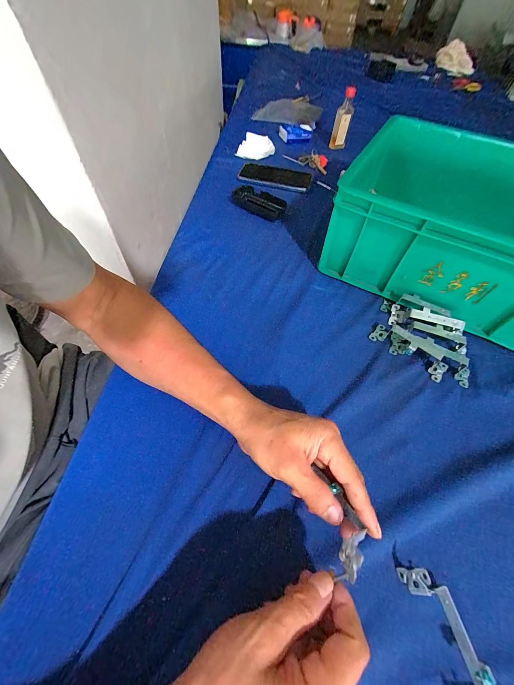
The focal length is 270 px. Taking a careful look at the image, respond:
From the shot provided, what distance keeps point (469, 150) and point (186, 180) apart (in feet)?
2.717

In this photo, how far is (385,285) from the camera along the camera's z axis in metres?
0.428

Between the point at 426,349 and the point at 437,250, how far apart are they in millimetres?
127

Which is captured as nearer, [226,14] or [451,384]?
[451,384]

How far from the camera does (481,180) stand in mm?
464

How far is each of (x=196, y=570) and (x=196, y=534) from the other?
0.028 metres

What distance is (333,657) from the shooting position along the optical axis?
0.550ft

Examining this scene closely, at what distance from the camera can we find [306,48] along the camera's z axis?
104.7 cm

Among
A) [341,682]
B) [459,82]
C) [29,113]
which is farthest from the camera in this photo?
[459,82]

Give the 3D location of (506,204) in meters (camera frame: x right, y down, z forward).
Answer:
(0.441, -0.244, 0.484)

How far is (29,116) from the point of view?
1.758ft

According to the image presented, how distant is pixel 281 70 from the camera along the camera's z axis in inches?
39.35

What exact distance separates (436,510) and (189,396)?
0.916ft

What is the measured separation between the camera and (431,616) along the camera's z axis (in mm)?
237

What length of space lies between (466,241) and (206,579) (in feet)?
1.473

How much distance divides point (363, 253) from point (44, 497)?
539 millimetres

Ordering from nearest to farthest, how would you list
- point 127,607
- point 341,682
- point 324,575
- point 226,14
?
point 341,682 < point 324,575 < point 127,607 < point 226,14

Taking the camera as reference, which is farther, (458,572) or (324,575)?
(458,572)

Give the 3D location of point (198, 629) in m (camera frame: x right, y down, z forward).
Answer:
(-0.049, 0.239, 0.228)

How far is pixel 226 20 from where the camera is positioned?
1.318 meters

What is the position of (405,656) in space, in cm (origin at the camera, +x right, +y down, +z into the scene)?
(12.2, 26.0, 22.6)

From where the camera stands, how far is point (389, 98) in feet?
3.928

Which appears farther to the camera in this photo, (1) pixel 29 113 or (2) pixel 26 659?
(1) pixel 29 113
